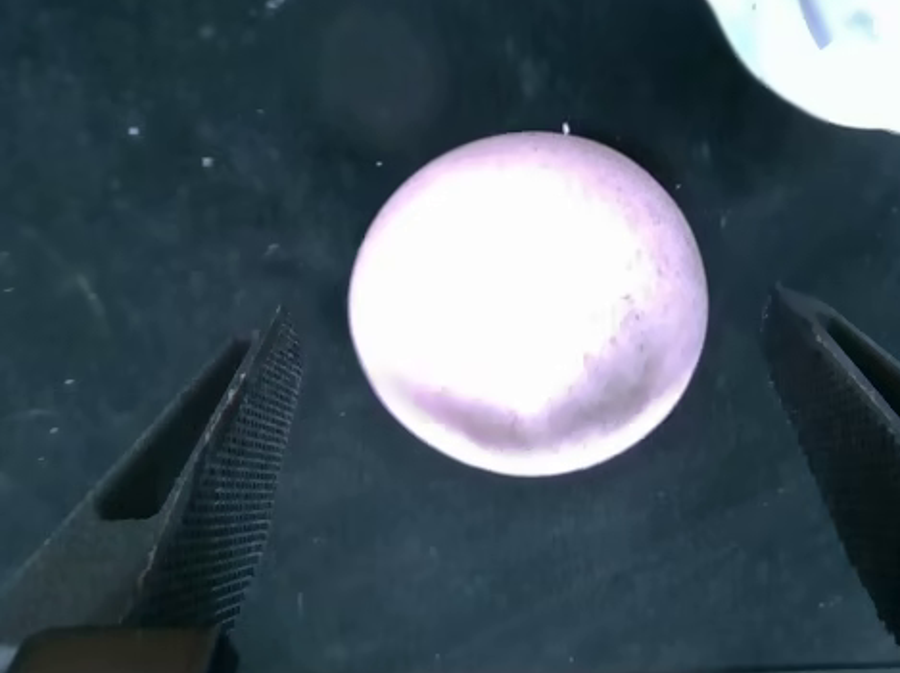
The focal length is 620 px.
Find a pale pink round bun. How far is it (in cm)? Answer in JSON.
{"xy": [532, 292], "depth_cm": 9.8}
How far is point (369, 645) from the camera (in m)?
0.203
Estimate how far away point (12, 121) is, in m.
0.115
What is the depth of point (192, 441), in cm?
8.8
